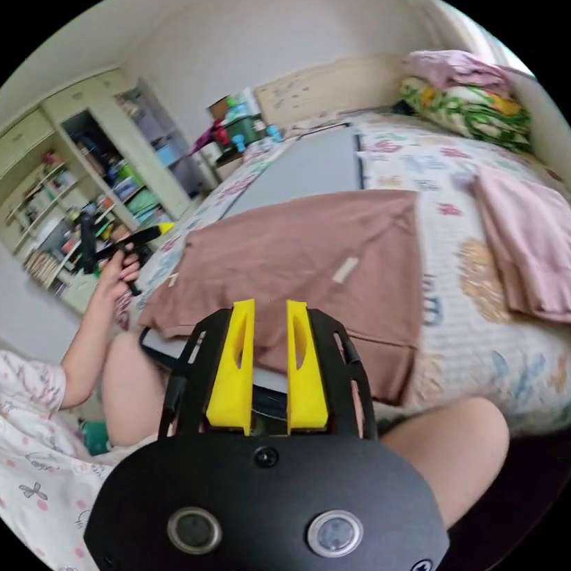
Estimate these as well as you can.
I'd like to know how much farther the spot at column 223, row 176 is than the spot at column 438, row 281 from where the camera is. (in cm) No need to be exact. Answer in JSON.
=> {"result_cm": 186}
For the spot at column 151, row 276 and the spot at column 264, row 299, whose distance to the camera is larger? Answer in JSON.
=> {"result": "spot at column 151, row 276"}
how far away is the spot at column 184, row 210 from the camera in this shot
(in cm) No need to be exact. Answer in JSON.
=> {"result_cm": 273}
